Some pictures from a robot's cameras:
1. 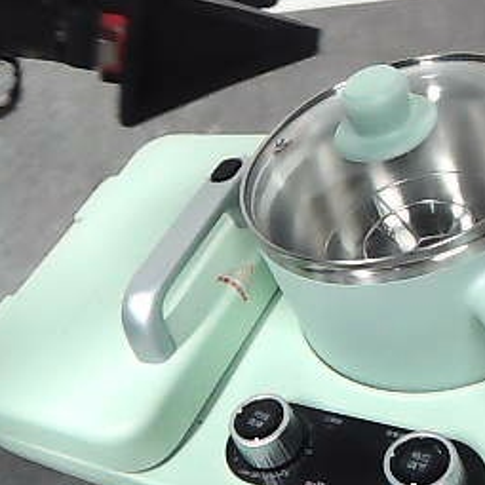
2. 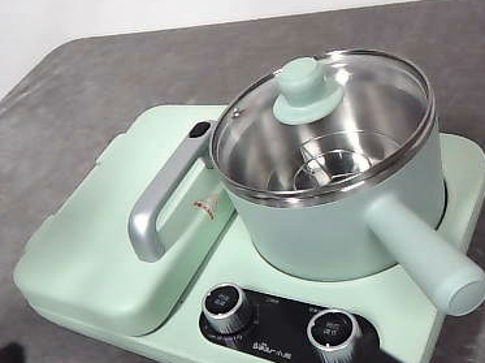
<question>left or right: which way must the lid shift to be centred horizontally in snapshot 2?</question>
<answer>Left.</answer>
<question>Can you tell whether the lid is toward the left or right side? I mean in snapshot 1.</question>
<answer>Right.</answer>
